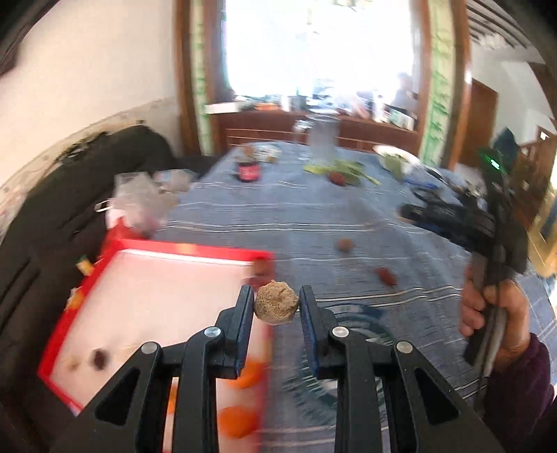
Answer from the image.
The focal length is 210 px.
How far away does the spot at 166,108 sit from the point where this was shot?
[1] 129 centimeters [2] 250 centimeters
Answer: [1]
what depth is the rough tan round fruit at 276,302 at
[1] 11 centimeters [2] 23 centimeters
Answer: [1]
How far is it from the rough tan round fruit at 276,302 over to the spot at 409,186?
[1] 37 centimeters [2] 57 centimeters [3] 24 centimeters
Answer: [2]
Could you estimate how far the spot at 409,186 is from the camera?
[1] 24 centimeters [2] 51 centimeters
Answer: [2]
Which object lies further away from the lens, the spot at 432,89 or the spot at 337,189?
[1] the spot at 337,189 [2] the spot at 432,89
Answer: [2]
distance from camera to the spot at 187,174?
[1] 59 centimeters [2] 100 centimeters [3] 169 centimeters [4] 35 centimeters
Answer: [2]
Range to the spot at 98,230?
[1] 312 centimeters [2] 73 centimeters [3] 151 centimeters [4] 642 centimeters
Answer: [2]
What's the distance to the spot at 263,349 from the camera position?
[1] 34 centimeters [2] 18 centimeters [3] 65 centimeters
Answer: [2]
